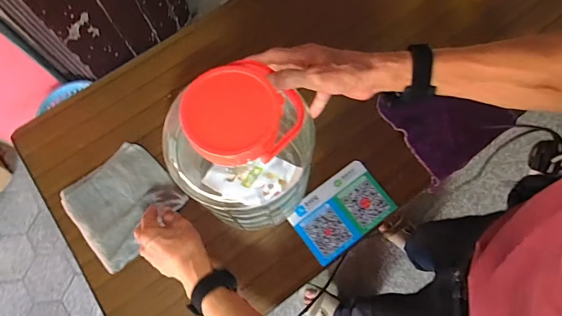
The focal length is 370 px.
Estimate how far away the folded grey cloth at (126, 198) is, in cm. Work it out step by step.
Edges: (84, 239), (169, 174)
Actual size ≈ 19.8 cm
Size in the image = √((169 - 84)² + (239 - 174)²) = 107 px
Distance = focal length × actual size / size in the image = 370 × 19.8 / 107 = 68.5 cm
